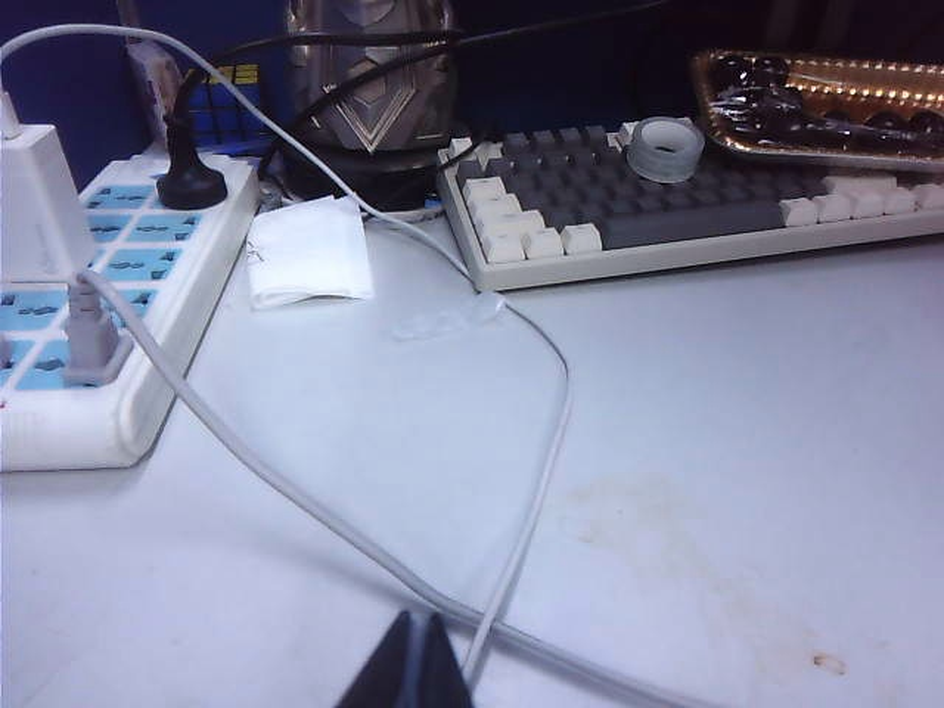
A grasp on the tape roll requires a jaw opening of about 46 millimeters.
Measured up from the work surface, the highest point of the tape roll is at 69 millimeters.
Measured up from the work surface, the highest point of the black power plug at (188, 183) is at 78 millimeters.
